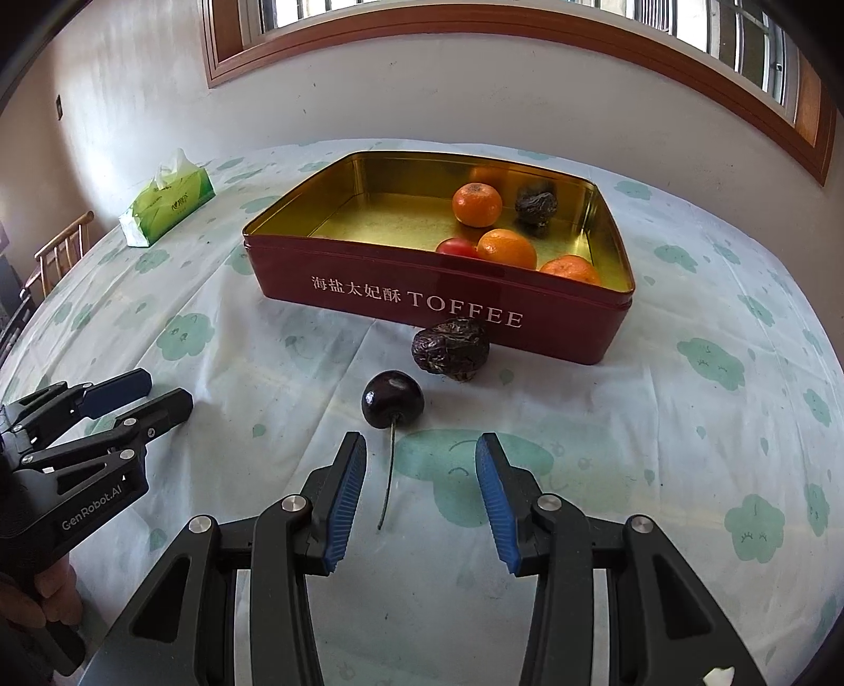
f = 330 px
From where the picture was taken, the dark cherry is about 5.3 in away.
From where the picture was taken, the wrinkled dark fruit located at (x=536, y=203) is about 9.4 in away.
From where the picture was taken, the green tissue box is about 11.9 in away.
From where the picture was taken, the small red fruit located at (x=457, y=247) is about 7.5 in away.
From where the picture was taken, the red toffee tin is about 6.8 in away.
Side to side, the width of the dark cherry is about 1.1 in.
